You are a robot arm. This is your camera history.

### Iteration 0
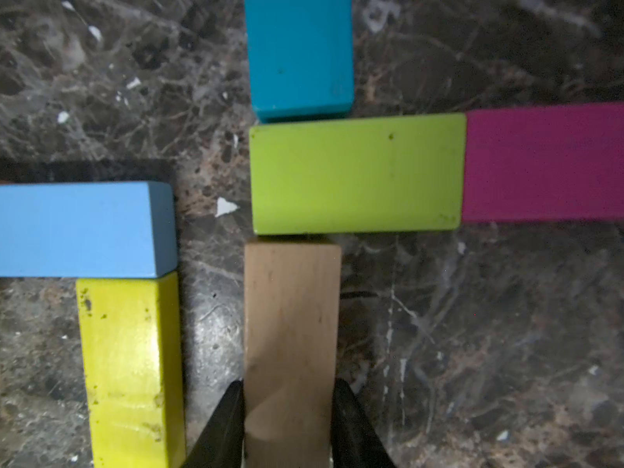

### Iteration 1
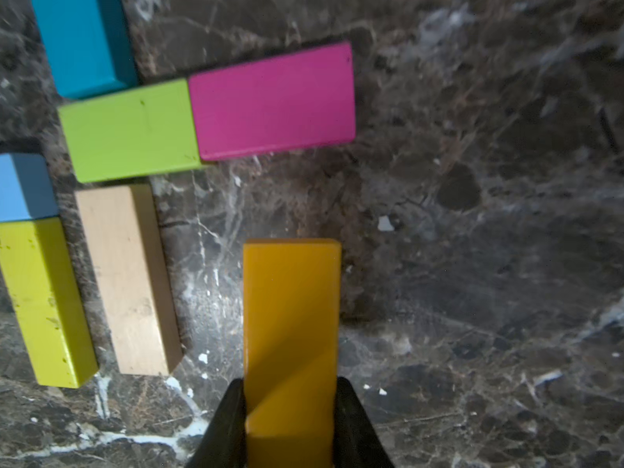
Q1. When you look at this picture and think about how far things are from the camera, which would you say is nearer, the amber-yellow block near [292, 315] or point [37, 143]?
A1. The amber-yellow block near [292, 315]

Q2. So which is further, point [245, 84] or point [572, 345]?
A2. Point [572, 345]

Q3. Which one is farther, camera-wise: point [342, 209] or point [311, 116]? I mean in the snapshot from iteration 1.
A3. Point [342, 209]

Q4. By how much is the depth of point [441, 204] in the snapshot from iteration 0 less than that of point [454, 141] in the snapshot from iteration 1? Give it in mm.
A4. 29 mm

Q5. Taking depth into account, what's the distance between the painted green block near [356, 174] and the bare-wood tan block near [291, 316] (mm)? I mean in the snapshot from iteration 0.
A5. 44 mm

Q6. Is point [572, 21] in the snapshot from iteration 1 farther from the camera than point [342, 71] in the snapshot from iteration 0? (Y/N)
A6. Y

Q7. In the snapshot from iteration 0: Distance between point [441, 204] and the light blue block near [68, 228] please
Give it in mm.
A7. 115 mm

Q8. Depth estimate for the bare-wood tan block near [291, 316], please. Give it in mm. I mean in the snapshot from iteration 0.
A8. 80 mm

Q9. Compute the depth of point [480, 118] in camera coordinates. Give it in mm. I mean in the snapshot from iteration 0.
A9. 78 mm

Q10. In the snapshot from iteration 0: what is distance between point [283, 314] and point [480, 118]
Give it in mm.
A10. 76 mm

